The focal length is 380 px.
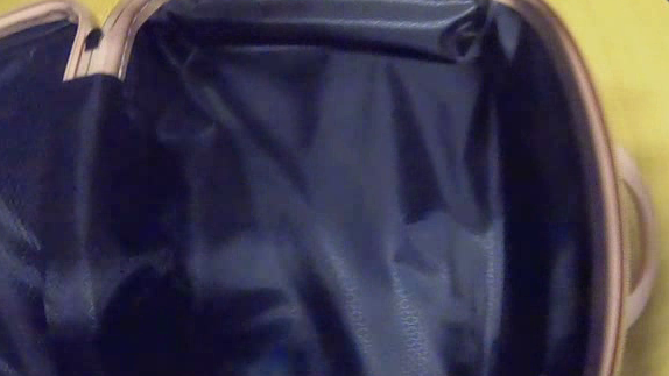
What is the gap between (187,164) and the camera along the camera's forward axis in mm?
209

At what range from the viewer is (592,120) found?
5.86 inches

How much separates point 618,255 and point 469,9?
0.546 ft

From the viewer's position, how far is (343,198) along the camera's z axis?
0.705ft

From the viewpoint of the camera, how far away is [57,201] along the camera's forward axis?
0.13 m

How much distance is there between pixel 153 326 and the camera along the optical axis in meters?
0.16

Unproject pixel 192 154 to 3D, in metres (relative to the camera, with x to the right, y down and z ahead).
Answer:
(-0.084, -0.025, 0.211)

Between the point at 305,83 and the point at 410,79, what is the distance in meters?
0.07

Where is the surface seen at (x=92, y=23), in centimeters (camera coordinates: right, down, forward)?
(-12.5, -10.6, 15.0)

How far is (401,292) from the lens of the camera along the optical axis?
0.677 ft

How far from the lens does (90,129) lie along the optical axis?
0.14 metres

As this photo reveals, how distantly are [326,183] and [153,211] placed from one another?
0.10 metres

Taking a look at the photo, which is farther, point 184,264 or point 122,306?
point 184,264

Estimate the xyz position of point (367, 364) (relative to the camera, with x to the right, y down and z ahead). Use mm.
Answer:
(20, 116, 193)

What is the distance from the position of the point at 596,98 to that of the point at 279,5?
0.561ft

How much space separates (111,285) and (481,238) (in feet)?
0.67

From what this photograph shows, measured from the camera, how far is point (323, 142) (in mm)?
218

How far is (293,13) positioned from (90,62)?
0.11 meters

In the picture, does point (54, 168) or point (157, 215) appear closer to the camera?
point (54, 168)

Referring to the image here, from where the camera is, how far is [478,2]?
0.578 feet
